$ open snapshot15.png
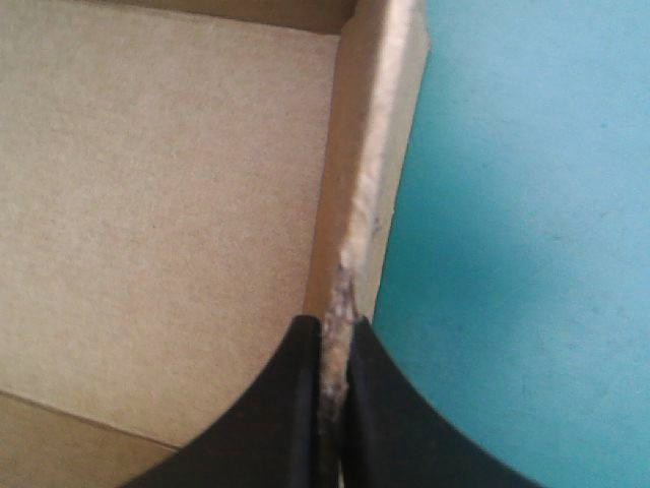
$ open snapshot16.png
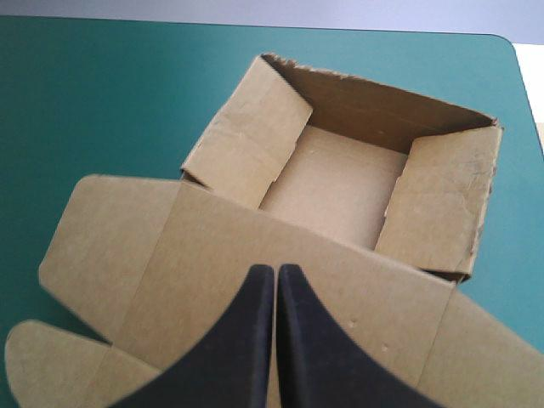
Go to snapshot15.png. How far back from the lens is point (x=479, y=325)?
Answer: Roughly 18.3 cm.
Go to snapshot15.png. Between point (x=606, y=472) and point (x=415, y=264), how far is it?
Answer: Around 9.8 cm.
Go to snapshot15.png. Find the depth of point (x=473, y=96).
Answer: Depth: 17.3 cm.
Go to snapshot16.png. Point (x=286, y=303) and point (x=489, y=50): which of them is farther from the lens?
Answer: Point (x=489, y=50) lies farther out.
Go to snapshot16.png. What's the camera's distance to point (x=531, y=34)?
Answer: Roughly 64.3 cm.
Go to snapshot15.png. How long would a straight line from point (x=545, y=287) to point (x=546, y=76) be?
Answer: Looks like 7.1 cm.
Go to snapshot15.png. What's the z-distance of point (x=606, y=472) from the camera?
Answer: Approximately 17.8 cm.
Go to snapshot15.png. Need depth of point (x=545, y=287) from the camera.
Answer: Roughly 17.5 cm from the viewpoint.
